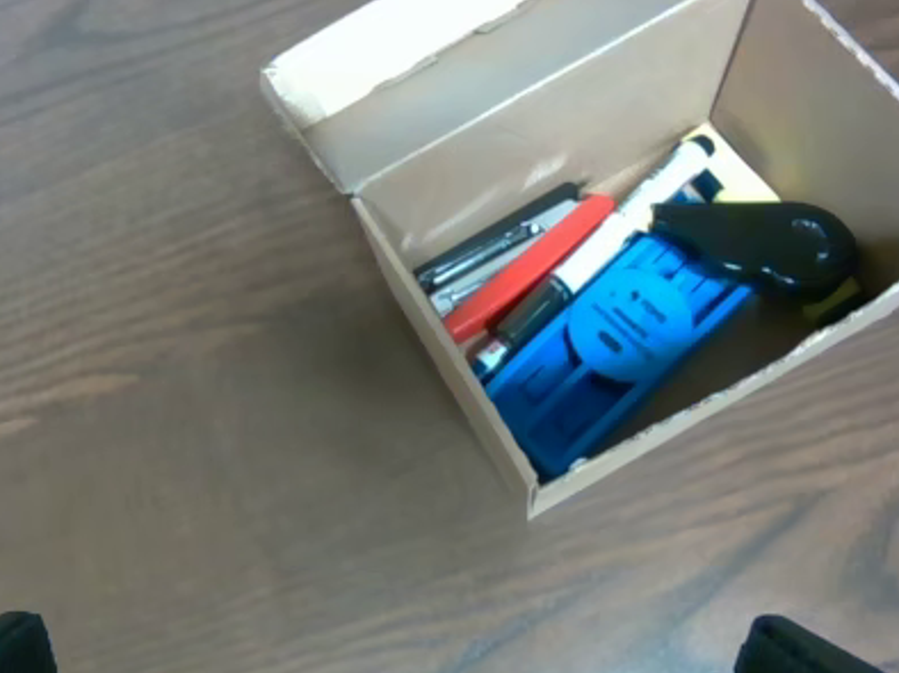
### As seen from the camera, a string stretched from the marker at (687, 163) to the gripper would run in which direction, right or left?
Left.

### Is the marker at (687, 163) closer to the image's right edge than to its left edge?
Yes.

